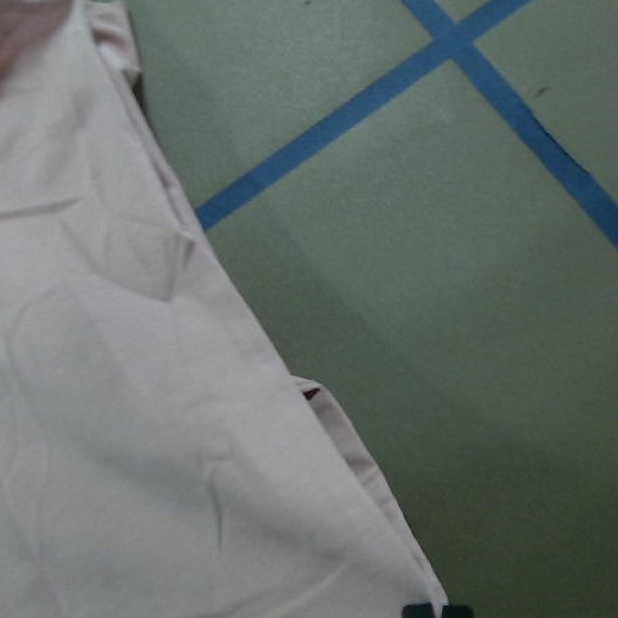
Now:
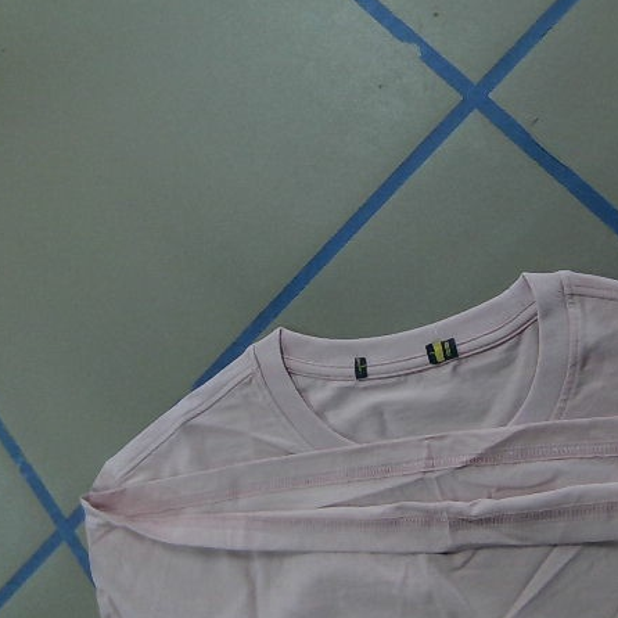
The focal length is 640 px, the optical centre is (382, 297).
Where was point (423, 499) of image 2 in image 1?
out of view
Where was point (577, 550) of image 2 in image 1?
out of view
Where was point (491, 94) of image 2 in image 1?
[477, 42]
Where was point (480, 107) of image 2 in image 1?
[458, 58]
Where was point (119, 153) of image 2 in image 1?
out of view
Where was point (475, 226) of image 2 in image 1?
[423, 239]
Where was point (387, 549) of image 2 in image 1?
out of view
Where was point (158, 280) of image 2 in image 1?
out of view
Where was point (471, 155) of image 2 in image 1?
[434, 128]
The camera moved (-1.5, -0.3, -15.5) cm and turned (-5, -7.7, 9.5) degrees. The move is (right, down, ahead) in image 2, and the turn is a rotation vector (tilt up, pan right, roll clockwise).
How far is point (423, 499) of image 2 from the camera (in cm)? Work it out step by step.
Same point in image 1: out of view, so can't triangulate
Depth ~ 36.2 cm
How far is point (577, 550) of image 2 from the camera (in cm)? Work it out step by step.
Same point in image 1: out of view, so can't triangulate
Depth ~ 33.5 cm
